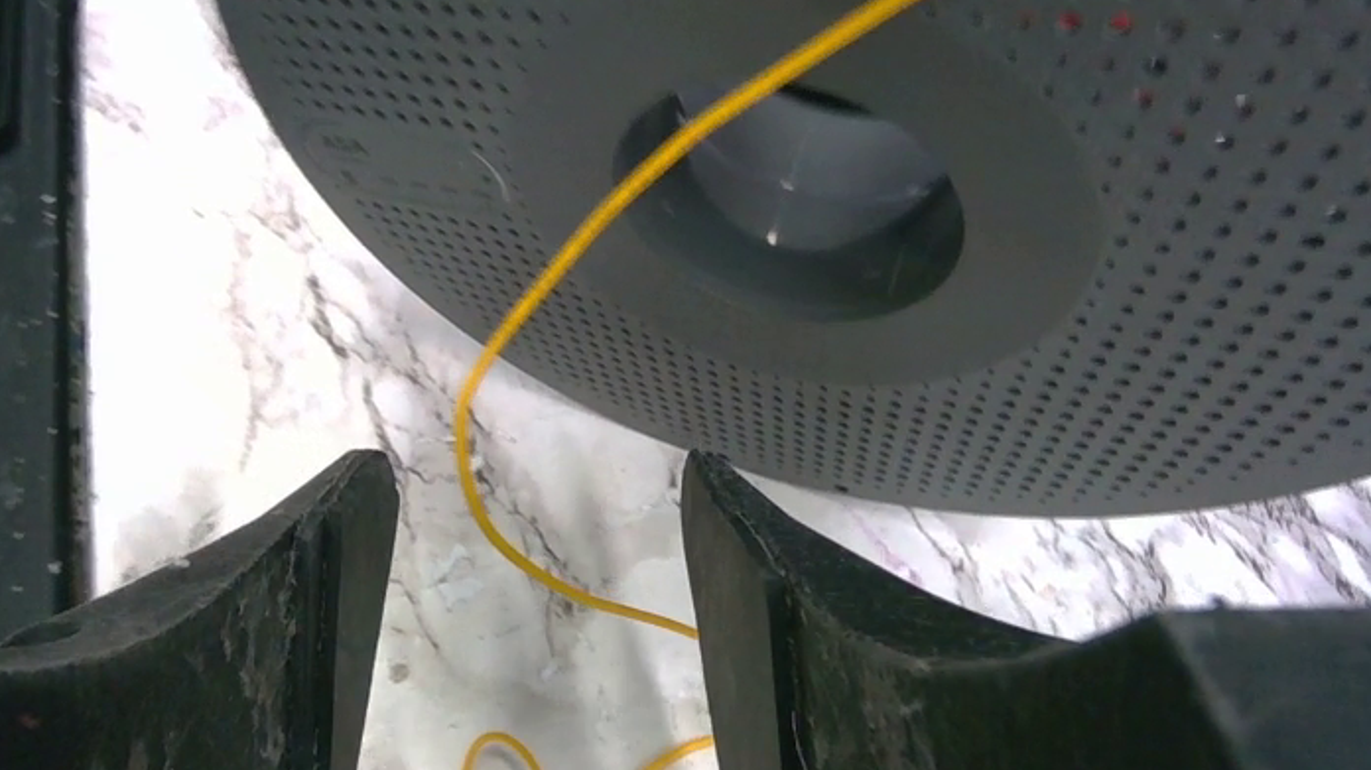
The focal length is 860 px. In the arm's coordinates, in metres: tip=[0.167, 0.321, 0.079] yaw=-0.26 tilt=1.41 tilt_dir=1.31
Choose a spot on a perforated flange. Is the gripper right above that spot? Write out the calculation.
Perforated flange: pixel (1135, 365)
Going straight down, the gripper lands at: (544, 582)
Error right in the image ≈ 0.089 m
Error up in the image ≈ 0.003 m
Image right, in the arm's axes = (cos(yaw), sin(yaw)) = (cos(-0.26), sin(-0.26)) = (0.966, -0.257)
Image up, in the arm's axes = (-sin(yaw), cos(yaw)) = (0.257, 0.966)
Move = error right × image right + error up × image up = 0.089 × (0.966, -0.257) + 0.003 × (0.257, 0.966) = (0.087, -0.020) m
New position = tip + move = (0.167, 0.321) + (0.087, -0.020) = (0.254, 0.301) m
Length of the move = √(0.087² + (-0.020)²) = 0.089 m
Lined up (within 0.02 m)? 0.089 ≥ 0.02, so no
